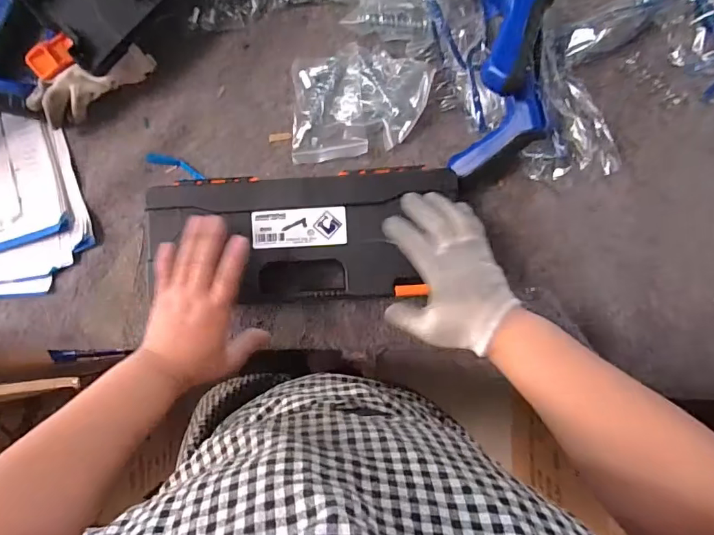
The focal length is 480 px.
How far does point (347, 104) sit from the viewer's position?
0.556 meters

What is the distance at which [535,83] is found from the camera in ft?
1.785

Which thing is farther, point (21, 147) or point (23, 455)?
point (21, 147)

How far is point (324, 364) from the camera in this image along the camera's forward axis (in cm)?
127.1

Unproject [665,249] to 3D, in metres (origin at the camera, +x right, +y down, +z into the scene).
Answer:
(0.344, -0.019, 0.585)

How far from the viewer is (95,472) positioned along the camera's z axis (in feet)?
1.082

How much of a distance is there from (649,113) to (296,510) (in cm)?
60.7

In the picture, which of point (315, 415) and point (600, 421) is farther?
point (600, 421)

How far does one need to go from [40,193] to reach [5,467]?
1.199 ft

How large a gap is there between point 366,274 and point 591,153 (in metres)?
0.288

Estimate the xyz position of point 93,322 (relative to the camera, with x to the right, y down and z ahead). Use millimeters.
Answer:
(-317, 66, 535)

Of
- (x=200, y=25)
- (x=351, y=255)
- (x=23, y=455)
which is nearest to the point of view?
(x=23, y=455)

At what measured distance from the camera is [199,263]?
439 mm

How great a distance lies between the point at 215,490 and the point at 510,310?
1.063 ft

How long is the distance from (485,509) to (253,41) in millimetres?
553

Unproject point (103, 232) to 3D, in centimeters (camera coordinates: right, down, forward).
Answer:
(-30.8, -4.2, 54.4)

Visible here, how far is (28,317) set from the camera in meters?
0.533

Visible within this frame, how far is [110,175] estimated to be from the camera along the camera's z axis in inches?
21.51

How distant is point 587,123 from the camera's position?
0.561 metres

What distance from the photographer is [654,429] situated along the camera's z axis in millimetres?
356

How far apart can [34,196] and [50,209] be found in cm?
2.5

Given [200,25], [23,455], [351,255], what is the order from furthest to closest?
[200,25] → [351,255] → [23,455]

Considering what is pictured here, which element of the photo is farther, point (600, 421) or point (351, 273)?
point (351, 273)
